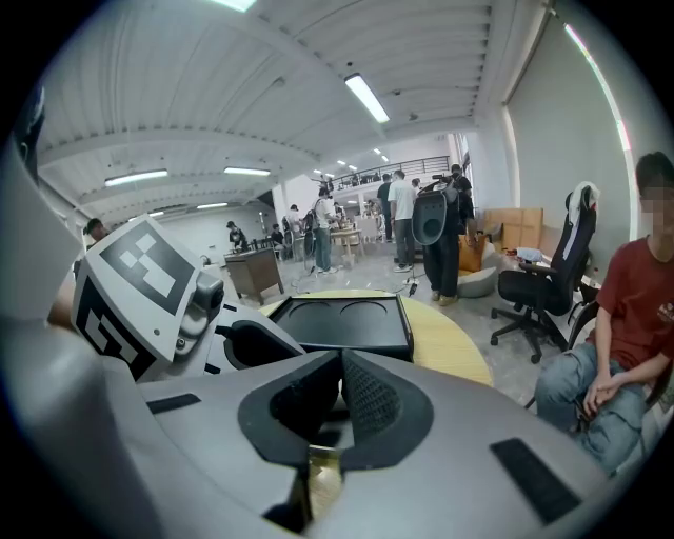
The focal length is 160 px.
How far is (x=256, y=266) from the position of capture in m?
2.165

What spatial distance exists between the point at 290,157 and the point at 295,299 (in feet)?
14.896

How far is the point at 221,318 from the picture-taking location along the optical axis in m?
0.126

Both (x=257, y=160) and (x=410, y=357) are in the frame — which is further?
(x=257, y=160)

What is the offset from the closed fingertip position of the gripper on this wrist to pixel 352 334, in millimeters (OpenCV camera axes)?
(25, 40, 133)

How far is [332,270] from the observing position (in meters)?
3.269

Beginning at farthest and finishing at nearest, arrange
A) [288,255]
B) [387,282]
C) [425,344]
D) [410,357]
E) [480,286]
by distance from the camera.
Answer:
[288,255]
[387,282]
[480,286]
[425,344]
[410,357]

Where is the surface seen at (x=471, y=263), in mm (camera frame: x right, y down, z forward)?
(1690, -143, 1726)

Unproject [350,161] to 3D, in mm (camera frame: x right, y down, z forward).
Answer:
(315, -3792, 4673)

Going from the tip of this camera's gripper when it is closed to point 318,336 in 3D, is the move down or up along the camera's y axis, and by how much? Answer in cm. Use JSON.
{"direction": "down", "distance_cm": 4.5}

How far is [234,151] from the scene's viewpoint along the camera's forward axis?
8.103 feet

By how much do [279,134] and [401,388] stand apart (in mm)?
3906

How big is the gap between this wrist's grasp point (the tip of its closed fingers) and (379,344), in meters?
0.127

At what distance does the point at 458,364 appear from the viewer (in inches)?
8.48

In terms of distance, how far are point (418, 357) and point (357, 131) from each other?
417.1cm

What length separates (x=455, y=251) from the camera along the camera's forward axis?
1.343 m

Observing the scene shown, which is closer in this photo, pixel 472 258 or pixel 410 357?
pixel 410 357

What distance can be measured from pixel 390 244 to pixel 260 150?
3749mm

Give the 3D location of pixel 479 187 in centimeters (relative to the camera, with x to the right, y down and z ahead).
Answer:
(333.5, -208.8, 281.9)

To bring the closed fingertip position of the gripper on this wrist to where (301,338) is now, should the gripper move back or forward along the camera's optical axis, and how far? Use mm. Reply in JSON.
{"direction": "forward", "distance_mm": 135}

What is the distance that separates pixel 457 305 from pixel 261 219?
19.522 ft

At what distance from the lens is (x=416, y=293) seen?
6.264 ft

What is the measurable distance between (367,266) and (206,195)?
5.605m

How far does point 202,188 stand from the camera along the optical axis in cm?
342.8

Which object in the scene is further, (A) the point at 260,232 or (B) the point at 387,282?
(A) the point at 260,232

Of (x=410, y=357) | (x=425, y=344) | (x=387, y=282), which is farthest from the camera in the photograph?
(x=387, y=282)

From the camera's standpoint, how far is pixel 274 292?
2.665 m
